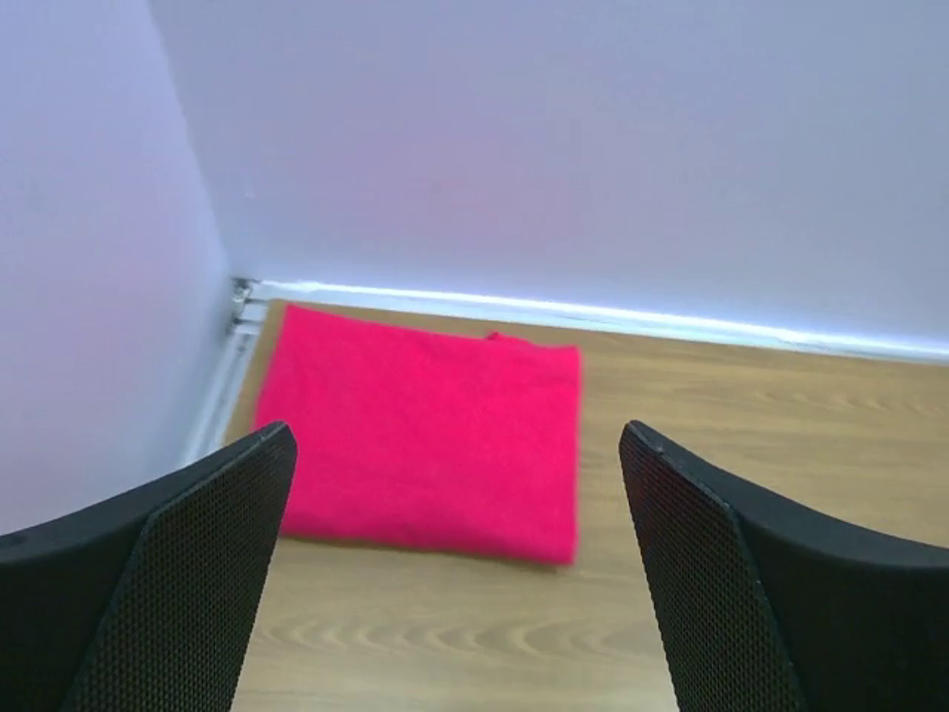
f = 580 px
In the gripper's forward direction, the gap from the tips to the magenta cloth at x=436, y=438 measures nineteen centimetres.
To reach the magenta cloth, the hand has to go left.
